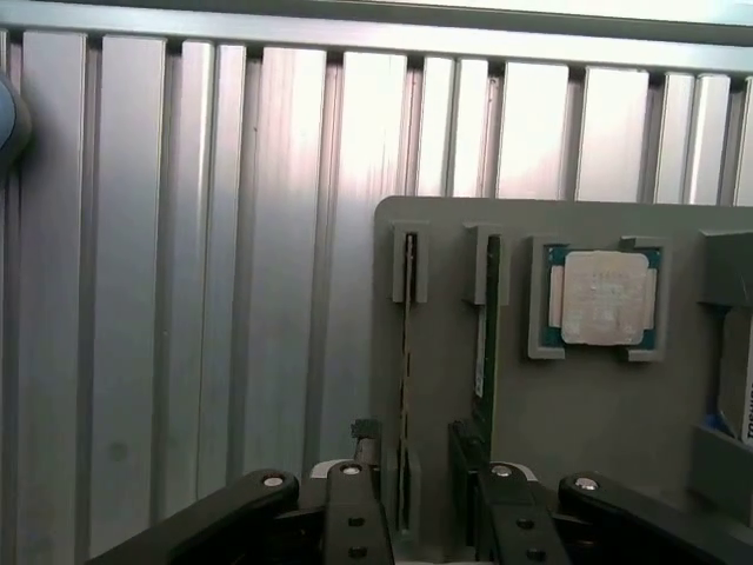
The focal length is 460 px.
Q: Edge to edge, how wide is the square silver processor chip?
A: Best guess: 38 mm.
